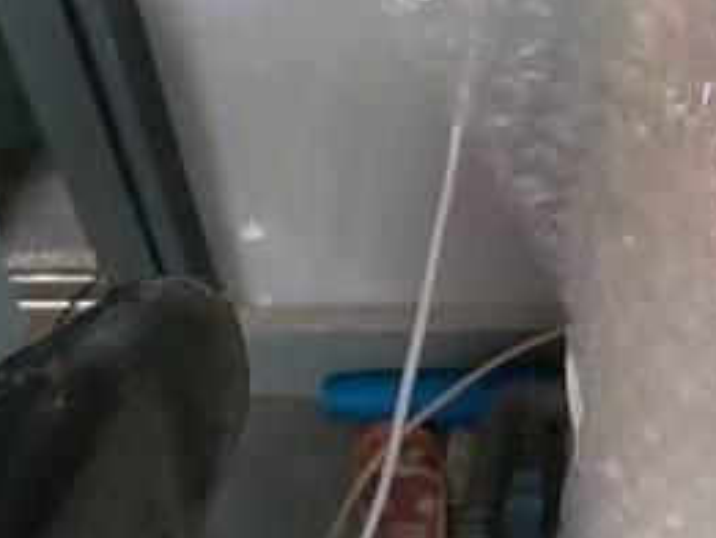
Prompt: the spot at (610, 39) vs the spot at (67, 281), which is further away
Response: The spot at (67, 281)

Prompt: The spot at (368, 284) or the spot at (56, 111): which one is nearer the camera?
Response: The spot at (56, 111)

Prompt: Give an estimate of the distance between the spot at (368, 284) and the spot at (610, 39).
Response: Approx. 79.3 centimeters

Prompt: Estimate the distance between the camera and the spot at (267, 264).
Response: Approx. 98.0 centimeters

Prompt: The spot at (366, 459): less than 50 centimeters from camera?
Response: No

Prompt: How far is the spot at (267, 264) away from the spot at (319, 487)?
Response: Approx. 19.7 centimeters

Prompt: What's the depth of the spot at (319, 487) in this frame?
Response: Approx. 97.8 centimeters

